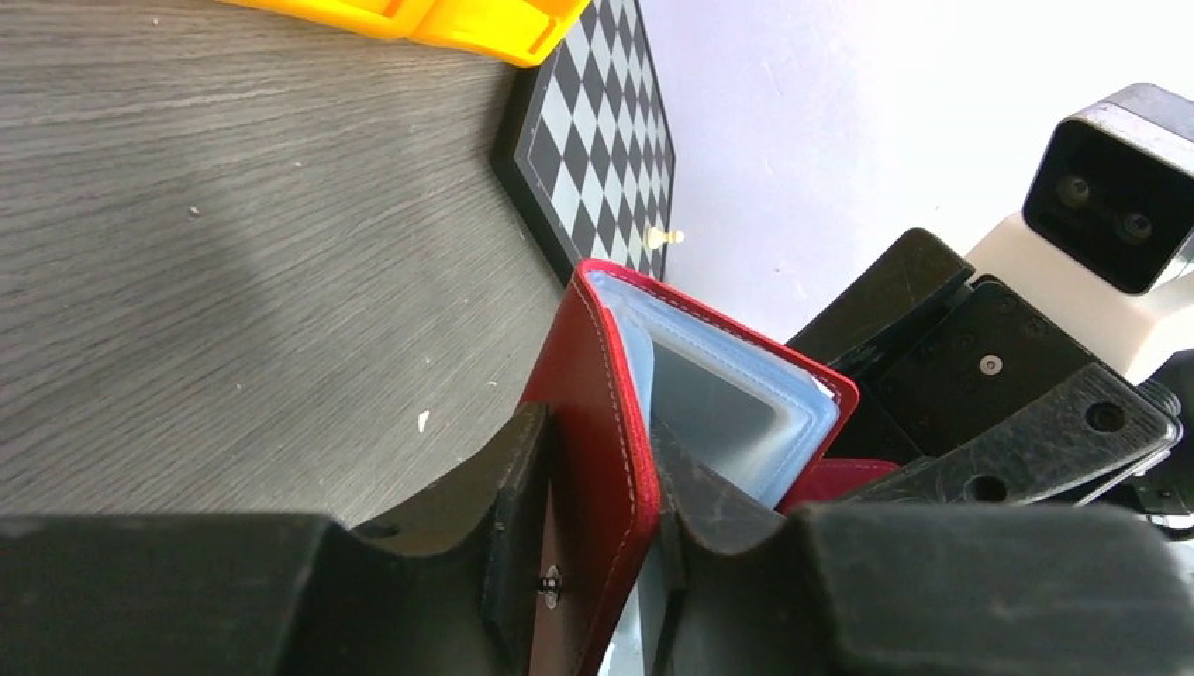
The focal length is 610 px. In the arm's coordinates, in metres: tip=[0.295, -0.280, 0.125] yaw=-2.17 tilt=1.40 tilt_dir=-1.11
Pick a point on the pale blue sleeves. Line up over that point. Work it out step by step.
Pale blue sleeves: pixel (718, 402)
Where the gripper would land: (584, 414)
Gap right in the image ≈ 0.005 m
Gap up in the image ≈ 0.002 m
Image right, in the arm's axes = (cos(yaw), sin(yaw)) = (cos(-2.17), sin(-2.17)) = (-0.564, -0.826)
Image up, in the arm's axes = (-sin(yaw), cos(yaw)) = (0.826, -0.564)
Move = gap right × image right + gap up × image up = 0.005 × (-0.564, -0.826) + 0.002 × (0.826, -0.564) = (-0.001, -0.005) m
New position = tip + move = (0.295, -0.280) + (-0.001, -0.005) = (0.294, -0.285) m
Distance to move = √((-0.001)² + (-0.005)²) = 0.005 m
Lined up before moving (within 0.02 m)? 0.005 < 0.02, so yes
